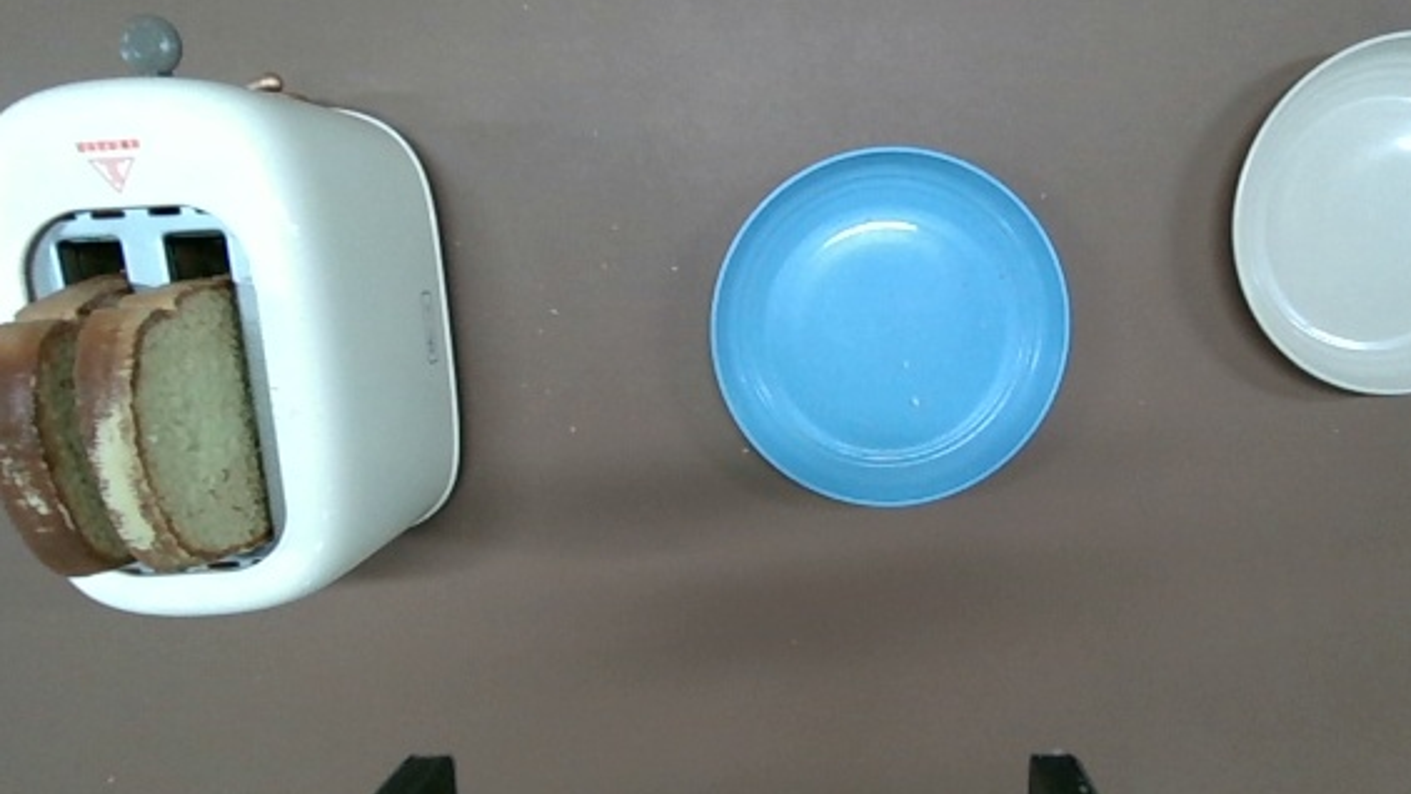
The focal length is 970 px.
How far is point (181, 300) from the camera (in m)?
0.363
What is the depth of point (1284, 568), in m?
0.591
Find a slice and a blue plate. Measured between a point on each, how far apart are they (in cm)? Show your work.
Slice: pixel (163, 380), depth ≈ 35.0 cm
Blue plate: pixel (890, 313), depth ≈ 55.0 cm
Offset in the image plane ≈ 28.6 cm
Depth offset = 55.0 - 35.0 = 20.0 cm
Distance = √(offset in the image plane² + depth offset²) = √(28.6² + 20.0²) = 34.9 cm
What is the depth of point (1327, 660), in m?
0.603
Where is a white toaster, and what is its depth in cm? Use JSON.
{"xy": [163, 181], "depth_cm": 37.7}
